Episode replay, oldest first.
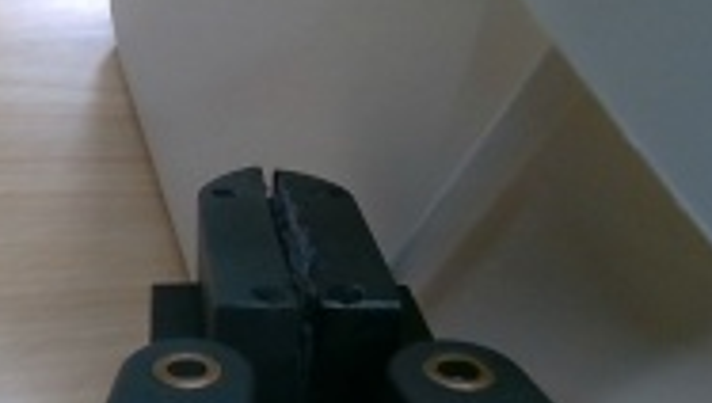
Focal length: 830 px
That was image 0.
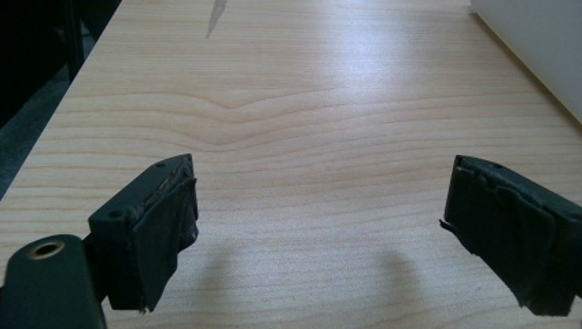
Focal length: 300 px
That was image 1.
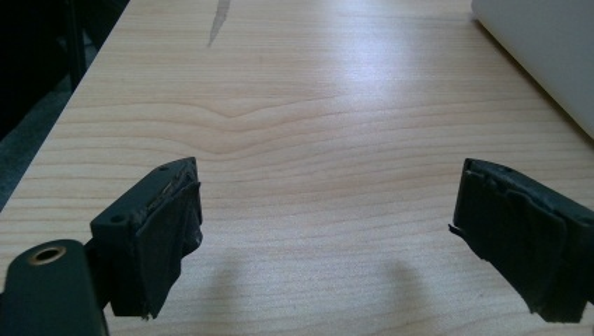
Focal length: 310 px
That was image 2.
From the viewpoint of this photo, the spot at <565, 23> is 16 cm away.
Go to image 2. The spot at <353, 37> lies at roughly 21 cm from the camera.
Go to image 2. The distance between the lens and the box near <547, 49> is 17 cm.
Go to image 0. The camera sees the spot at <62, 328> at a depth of 16 cm.
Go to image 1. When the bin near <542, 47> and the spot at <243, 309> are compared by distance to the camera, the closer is the spot at <243, 309>.
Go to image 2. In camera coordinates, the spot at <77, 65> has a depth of 97 cm.
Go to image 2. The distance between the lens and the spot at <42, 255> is 6 cm.
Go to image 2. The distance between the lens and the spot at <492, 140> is 16 cm.
